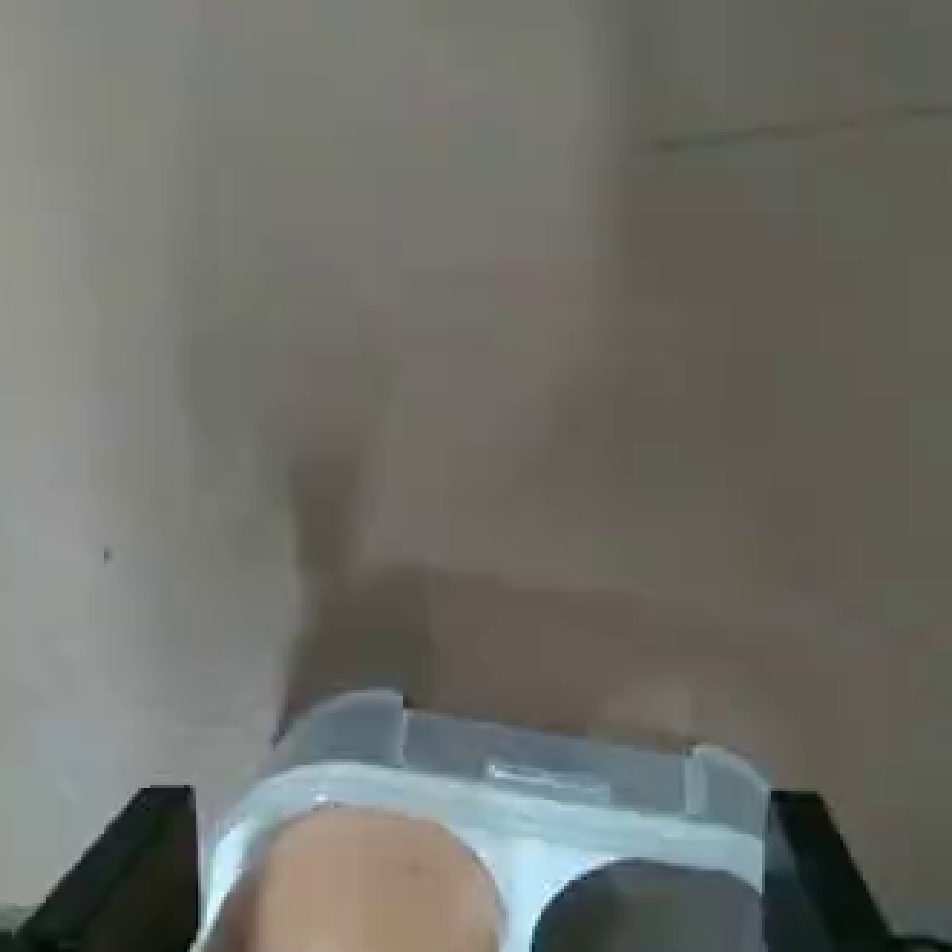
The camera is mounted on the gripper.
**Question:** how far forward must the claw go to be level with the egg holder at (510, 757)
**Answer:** 3.0cm

